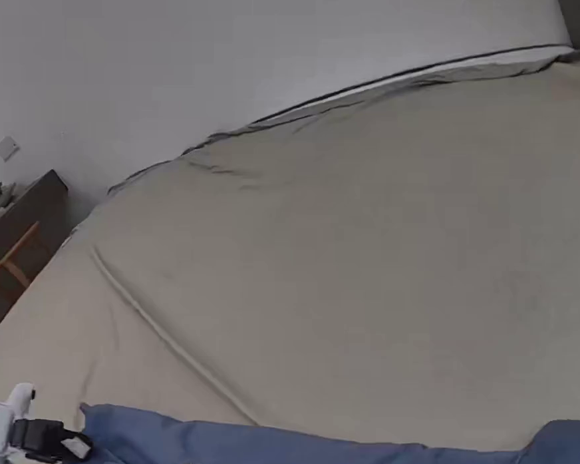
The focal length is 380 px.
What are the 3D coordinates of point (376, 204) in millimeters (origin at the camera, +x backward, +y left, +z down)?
(-642, -146, -49)

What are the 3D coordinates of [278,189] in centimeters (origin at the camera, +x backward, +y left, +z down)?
(-83.9, 2.3, -9.4)

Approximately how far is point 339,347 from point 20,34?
1748mm

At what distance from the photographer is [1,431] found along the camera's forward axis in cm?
29.4

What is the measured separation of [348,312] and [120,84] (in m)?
1.377

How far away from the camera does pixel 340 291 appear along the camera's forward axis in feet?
1.640

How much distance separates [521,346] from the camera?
13.25 inches

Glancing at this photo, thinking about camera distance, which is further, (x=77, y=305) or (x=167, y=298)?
(x=77, y=305)

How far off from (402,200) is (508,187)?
17.6 cm

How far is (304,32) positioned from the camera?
1216mm

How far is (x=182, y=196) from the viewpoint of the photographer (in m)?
1.084

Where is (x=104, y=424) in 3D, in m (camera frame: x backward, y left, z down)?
(-0.405, 0.237, 0.249)

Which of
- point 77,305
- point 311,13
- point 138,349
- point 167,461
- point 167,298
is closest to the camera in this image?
point 167,461

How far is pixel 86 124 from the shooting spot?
1.505 metres

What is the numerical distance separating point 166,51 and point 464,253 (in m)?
1.266

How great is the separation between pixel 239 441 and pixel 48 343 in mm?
616

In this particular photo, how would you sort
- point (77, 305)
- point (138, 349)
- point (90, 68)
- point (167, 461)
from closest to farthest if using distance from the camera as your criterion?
1. point (167, 461)
2. point (138, 349)
3. point (77, 305)
4. point (90, 68)

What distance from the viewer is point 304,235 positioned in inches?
25.44

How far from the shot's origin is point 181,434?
37.8 cm

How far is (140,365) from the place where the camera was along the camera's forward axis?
52.5cm

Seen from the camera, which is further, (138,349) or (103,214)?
(103,214)

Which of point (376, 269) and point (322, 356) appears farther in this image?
point (376, 269)

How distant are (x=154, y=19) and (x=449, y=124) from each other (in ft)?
3.474
